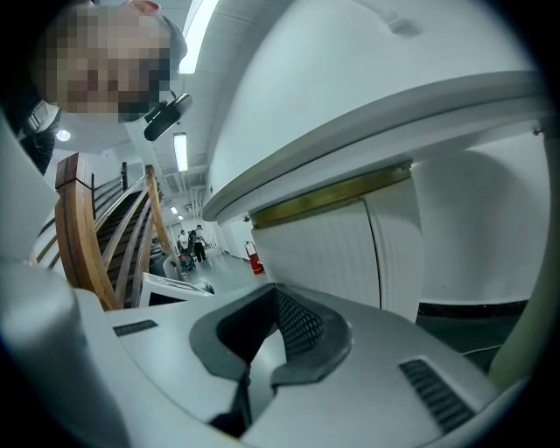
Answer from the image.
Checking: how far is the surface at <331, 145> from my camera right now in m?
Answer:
0.06m
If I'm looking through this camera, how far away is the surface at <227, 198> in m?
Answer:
0.11m
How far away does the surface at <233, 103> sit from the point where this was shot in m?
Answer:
1.19m
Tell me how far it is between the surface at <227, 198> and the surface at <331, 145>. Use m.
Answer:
0.09m
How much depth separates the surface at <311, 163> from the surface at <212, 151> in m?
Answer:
2.15m
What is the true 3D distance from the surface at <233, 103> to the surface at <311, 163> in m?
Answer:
1.83m
